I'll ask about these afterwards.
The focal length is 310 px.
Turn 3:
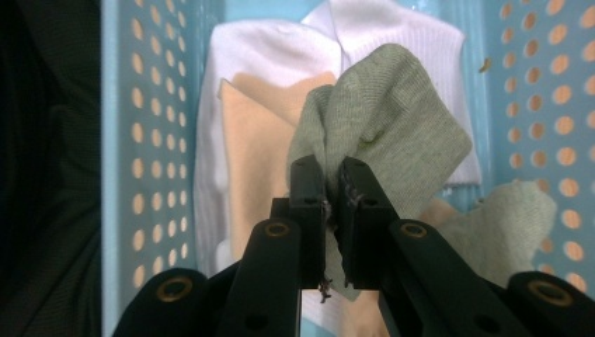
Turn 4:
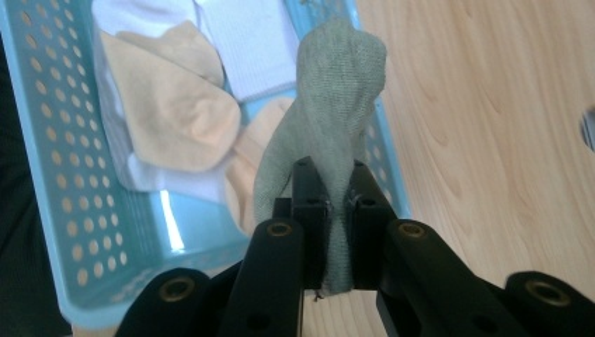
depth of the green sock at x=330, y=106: 9.5 cm
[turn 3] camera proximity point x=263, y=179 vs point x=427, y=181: point x=427, y=181
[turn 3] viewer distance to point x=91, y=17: 21.8 cm
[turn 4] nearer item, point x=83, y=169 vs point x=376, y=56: point x=376, y=56
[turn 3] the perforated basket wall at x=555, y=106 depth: 15.3 cm
